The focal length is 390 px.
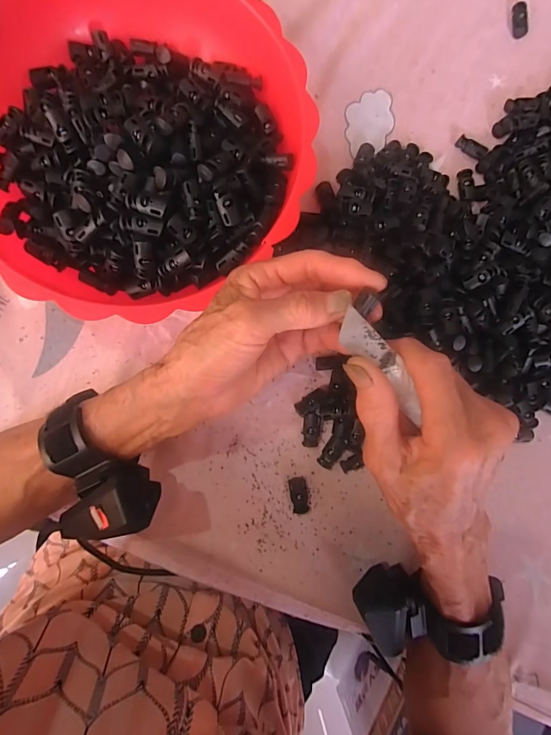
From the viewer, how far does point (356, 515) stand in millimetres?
320

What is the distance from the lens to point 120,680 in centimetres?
24.5

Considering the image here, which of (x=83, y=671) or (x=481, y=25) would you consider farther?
(x=481, y=25)

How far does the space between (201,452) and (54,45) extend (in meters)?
0.320

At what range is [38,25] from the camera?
27.0cm

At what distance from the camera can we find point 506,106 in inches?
13.83

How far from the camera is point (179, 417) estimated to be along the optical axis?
233 millimetres

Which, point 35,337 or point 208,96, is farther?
point 35,337

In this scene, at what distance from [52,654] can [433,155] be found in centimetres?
48.1

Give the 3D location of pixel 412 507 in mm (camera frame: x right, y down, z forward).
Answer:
(76, 78, 215)

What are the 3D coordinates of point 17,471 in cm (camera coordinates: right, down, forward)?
(-16.8, 6.8, 25.1)

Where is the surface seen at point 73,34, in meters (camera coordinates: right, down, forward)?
(-0.148, -0.244, 0.283)

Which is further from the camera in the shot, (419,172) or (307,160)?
(419,172)

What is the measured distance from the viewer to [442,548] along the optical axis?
0.748 ft

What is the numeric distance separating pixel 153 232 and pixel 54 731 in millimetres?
287

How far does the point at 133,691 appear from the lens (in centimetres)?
23.7

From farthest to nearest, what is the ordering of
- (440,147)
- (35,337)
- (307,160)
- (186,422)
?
(440,147), (35,337), (307,160), (186,422)

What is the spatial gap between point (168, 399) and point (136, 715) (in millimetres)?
181

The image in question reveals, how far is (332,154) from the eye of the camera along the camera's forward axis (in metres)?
0.333

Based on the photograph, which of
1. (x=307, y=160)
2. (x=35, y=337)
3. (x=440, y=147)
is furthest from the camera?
(x=440, y=147)

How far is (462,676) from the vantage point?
0.871ft

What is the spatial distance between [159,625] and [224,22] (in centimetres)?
47.6

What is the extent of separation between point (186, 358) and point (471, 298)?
22.5 centimetres
